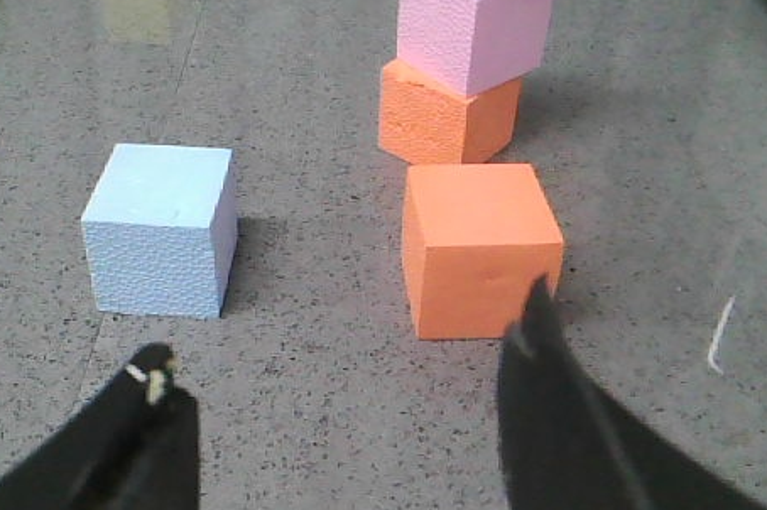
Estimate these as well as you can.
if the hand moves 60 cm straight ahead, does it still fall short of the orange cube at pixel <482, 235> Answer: No
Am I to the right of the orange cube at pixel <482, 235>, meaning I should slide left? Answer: No
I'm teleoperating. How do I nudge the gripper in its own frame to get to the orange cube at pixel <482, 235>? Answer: 6.5 cm right / 8.5 cm down / 23.6 cm forward
